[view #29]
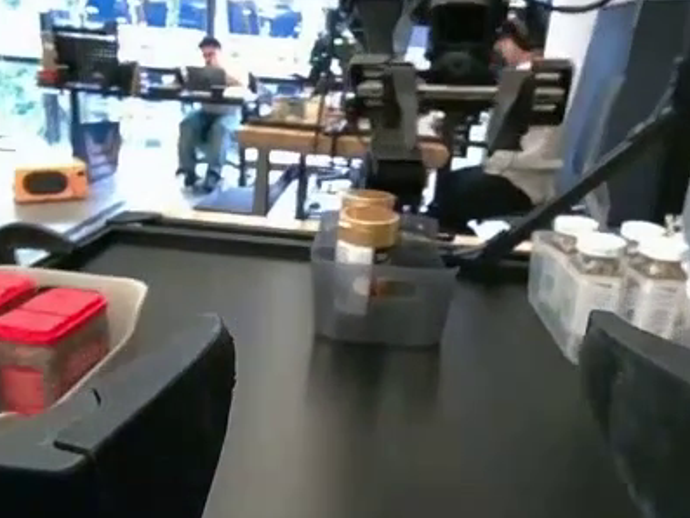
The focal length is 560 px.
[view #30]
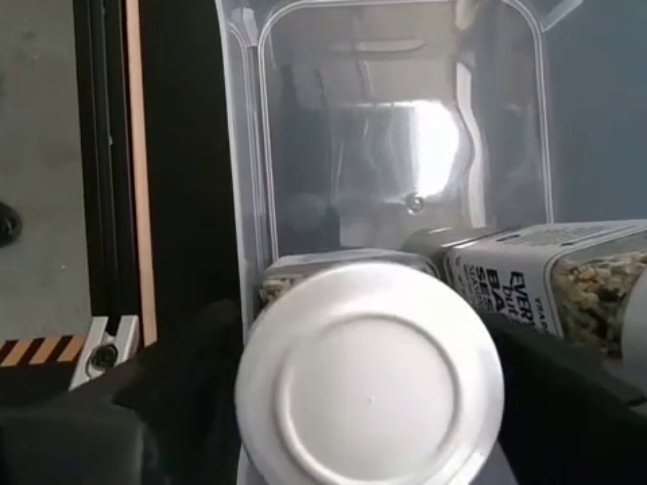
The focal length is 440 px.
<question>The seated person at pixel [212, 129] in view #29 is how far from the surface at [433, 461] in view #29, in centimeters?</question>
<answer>333.8</answer>
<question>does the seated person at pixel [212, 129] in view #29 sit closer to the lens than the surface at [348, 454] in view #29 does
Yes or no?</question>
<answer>No.</answer>
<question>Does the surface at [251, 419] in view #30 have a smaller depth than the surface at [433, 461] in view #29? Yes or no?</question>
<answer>Yes.</answer>
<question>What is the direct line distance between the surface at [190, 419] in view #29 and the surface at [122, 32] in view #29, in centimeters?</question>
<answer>415.8</answer>
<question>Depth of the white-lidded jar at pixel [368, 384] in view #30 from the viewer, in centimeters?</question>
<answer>7.2</answer>
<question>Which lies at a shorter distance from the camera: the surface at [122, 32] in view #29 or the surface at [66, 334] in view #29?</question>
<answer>surface at [66, 334] in view #29</answer>
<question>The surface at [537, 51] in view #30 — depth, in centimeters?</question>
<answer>19.5</answer>
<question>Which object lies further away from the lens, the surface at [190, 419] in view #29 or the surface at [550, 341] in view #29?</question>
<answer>surface at [550, 341] in view #29</answer>
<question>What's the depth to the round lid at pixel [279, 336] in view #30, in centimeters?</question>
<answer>7.3</answer>
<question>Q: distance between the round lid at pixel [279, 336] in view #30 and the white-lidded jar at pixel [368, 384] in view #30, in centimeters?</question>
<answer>1.7</answer>
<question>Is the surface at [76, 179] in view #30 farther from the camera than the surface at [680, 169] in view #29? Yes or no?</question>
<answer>Yes.</answer>
